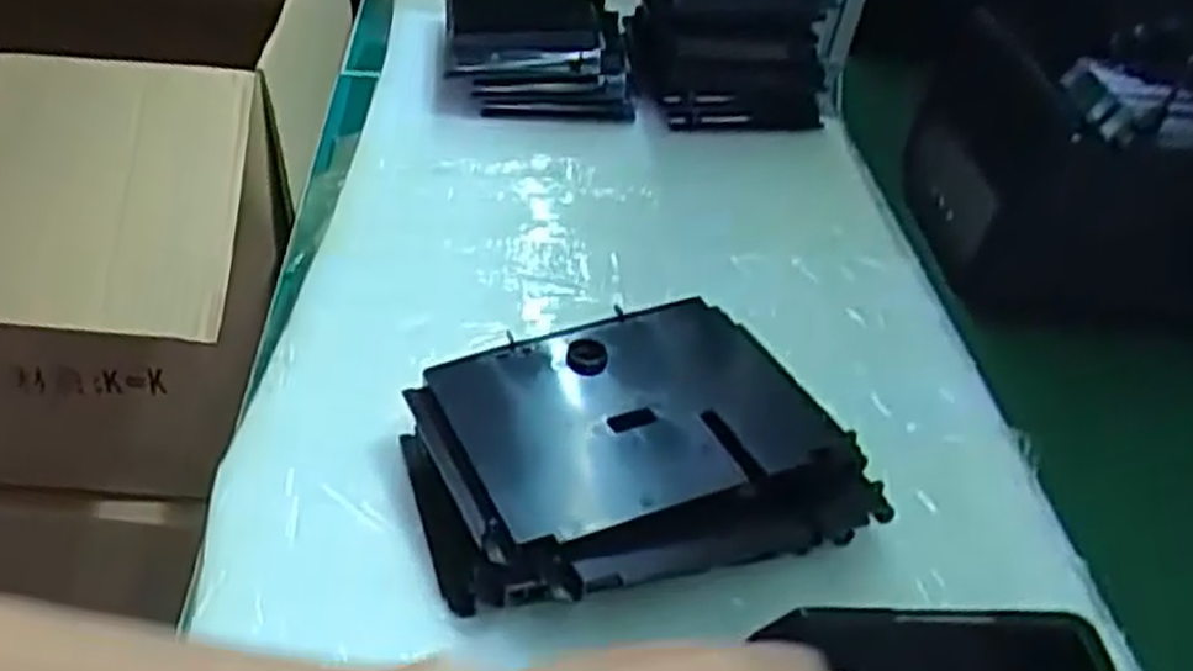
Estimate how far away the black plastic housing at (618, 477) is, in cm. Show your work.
Edge pixels: (424, 528), (854, 434)
Physical span ~ 21.9 cm
Span in pixels = sqrt((854 - 424)**2 + (528 - 434)**2) = 440 px
Focal length ~ 990 px
Depth = focal length * physical span / span in pixels = 990 * 21.9 / 440 = 49.3 cm
